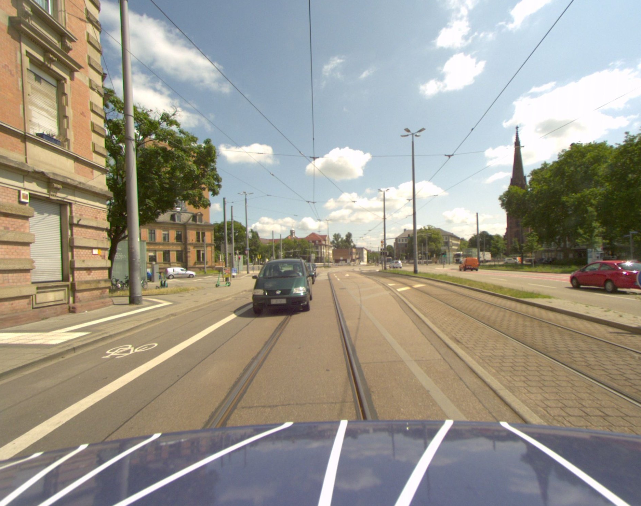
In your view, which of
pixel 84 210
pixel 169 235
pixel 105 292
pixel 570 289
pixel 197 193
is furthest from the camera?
pixel 169 235

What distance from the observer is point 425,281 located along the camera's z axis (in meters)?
21.1

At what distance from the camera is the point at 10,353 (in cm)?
629

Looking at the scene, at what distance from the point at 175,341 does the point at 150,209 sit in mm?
17157

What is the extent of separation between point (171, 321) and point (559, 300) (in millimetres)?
12639

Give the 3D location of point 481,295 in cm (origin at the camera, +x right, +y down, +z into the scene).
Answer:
(695, 181, 1265)

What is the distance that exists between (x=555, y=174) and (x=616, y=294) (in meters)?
47.5

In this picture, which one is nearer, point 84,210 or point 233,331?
point 233,331

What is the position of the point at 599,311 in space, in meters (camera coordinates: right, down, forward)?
(7.35, 1.54, 7.51)

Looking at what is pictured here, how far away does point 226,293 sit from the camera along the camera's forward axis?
18177 millimetres

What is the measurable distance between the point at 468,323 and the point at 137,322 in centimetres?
906

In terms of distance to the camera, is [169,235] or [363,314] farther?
[169,235]

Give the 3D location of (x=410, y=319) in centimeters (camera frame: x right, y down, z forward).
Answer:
(249, 181, 816)

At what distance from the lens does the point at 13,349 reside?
6598 mm

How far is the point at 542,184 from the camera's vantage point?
5145 cm

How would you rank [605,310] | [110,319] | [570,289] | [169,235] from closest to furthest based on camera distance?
[605,310]
[110,319]
[570,289]
[169,235]

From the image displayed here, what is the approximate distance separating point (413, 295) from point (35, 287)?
1274cm

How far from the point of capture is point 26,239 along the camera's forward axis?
28.4ft

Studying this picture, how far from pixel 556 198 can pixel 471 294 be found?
150 feet

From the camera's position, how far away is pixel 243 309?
11.8 m

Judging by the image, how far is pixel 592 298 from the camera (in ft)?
36.4

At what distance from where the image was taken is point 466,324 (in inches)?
281

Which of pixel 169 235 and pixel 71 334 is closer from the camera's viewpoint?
pixel 71 334
